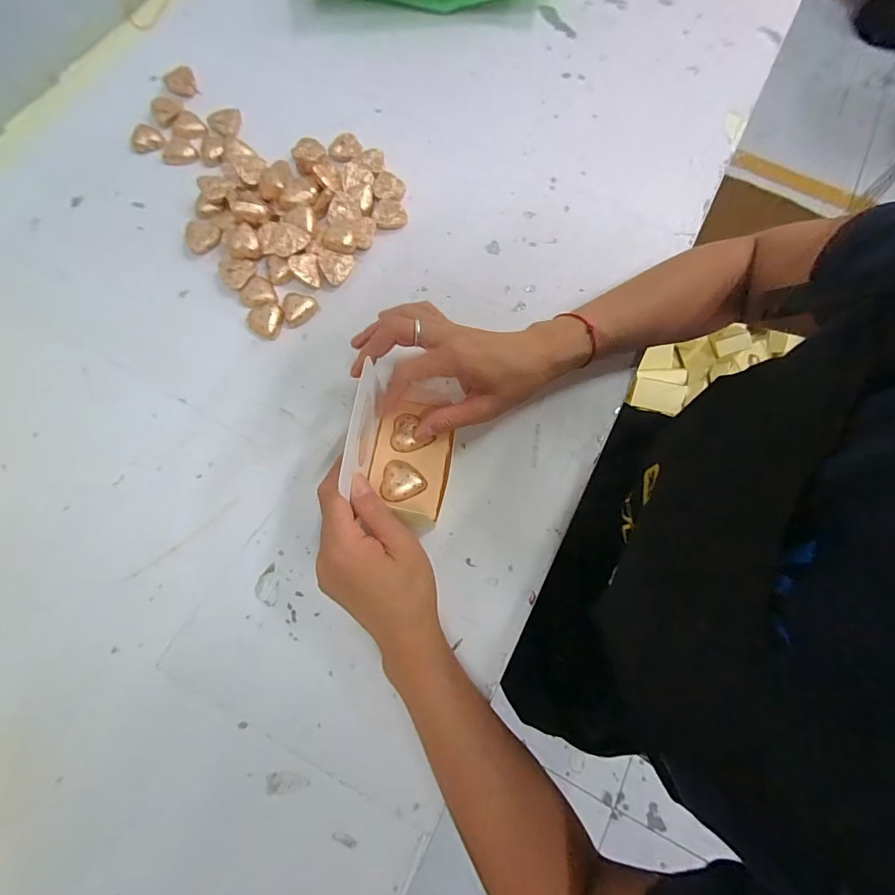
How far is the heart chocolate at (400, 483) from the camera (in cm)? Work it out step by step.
Edge pixels: (380, 484), (427, 484)
Actual size ~ 3.6 cm
Apparent size = 427 - 380 = 47 px
Focal length ~ 440 px
Distance from the camera = focal length * actual size / apparent size = 440 * 3.6 / 47 = 33.7 cm
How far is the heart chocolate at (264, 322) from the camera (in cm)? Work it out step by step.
Edge pixels: (246, 319), (283, 319)
Actual size ~ 3.4 cm
Apparent size = 283 - 246 = 37 px
Distance from the camera = focal length * actual size / apparent size = 440 * 3.4 / 37 = 40.4 cm
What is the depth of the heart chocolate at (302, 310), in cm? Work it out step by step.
Edge pixels: (281, 309), (318, 309)
Actual size ~ 3.4 cm
Apparent size = 318 - 281 = 37 px
Distance from the camera = focal length * actual size / apparent size = 440 * 3.4 / 37 = 40.4 cm
